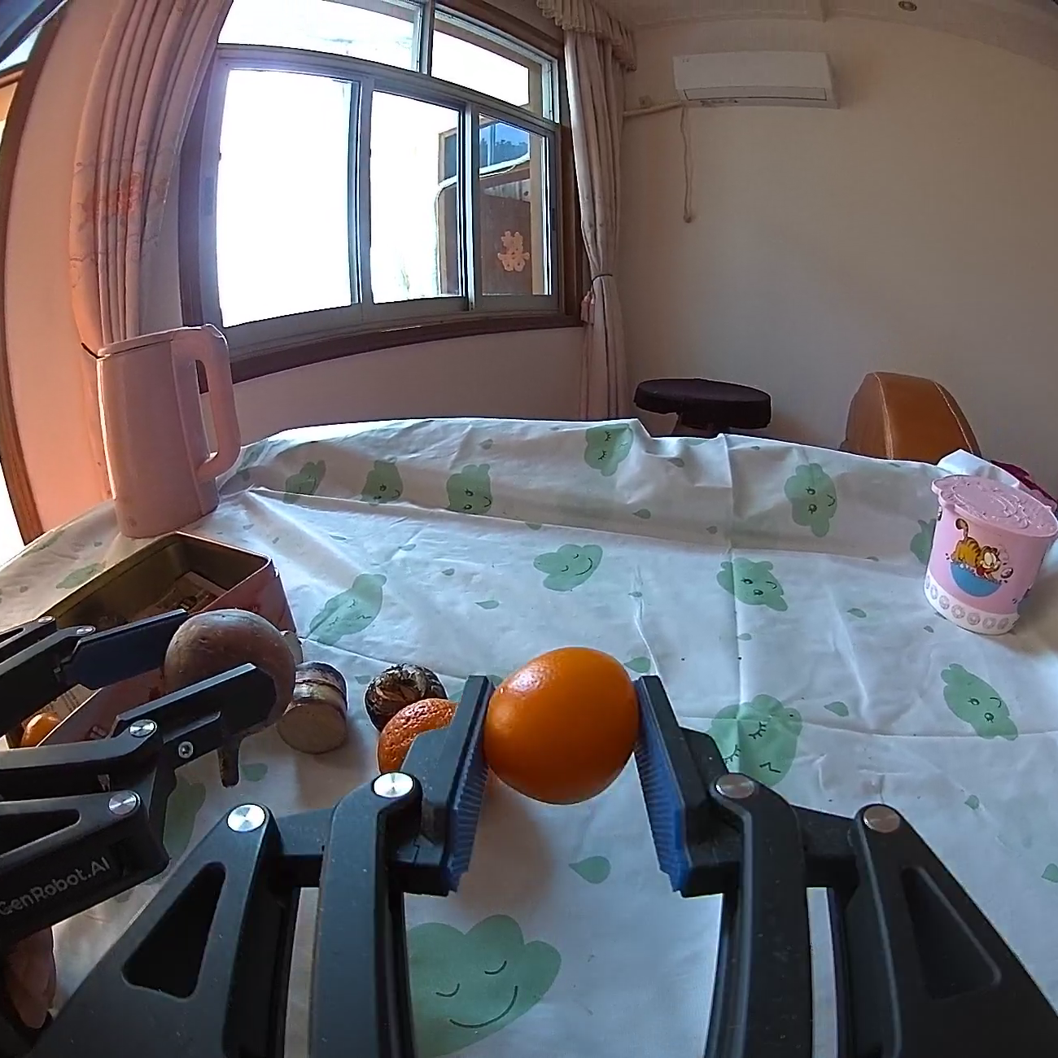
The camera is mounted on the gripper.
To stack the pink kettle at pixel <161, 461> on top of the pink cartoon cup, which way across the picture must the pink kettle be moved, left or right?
right
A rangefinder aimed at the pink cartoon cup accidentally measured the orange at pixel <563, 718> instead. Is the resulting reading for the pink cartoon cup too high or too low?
too low
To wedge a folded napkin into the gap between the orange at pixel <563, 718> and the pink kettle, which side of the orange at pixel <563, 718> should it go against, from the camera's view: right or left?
left
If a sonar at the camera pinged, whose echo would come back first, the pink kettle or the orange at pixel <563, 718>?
the orange
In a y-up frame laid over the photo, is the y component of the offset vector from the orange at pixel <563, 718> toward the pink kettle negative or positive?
positive
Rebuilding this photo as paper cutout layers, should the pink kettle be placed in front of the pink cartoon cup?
no
